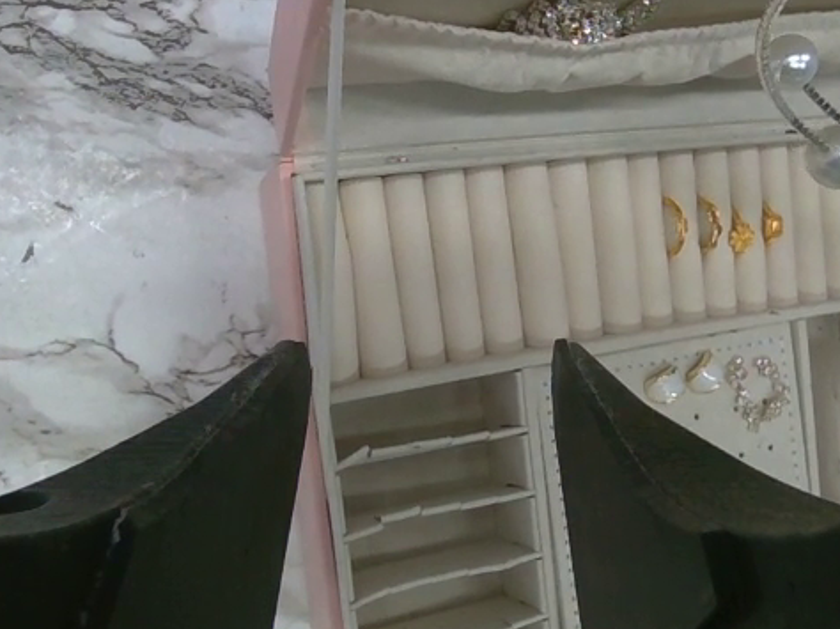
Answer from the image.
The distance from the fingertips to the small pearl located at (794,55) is 15 cm.
